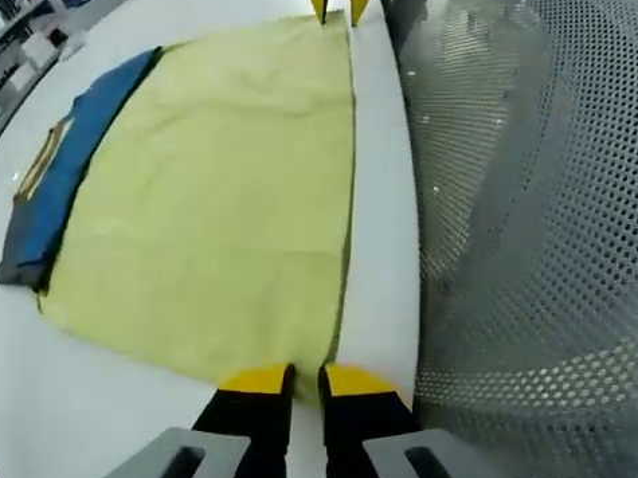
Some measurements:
(1) depth of the spot at (x=261, y=222) relative to the spot at (x=239, y=383), how much more
Solution: 6.7cm
(2) depth of the spot at (x=83, y=156) relative to the spot at (x=438, y=266), how much more
Solution: 6.9cm
(3) depth of the spot at (x=186, y=24) relative to the spot at (x=211, y=214), how much more
Solution: 16.3cm
(4) Check whether the distance from the camera to the spot at (x=441, y=141) is below 7cm. (Y/N)
Solution: N
(5) Kindly provide the distance between the spot at (x=438, y=266) and the spot at (x=211, y=214).
Solution: 13.2cm
(6) Give the 3D distance separating the spot at (x=261, y=222) and the spot at (x=83, y=156).
Solution: 22.6cm
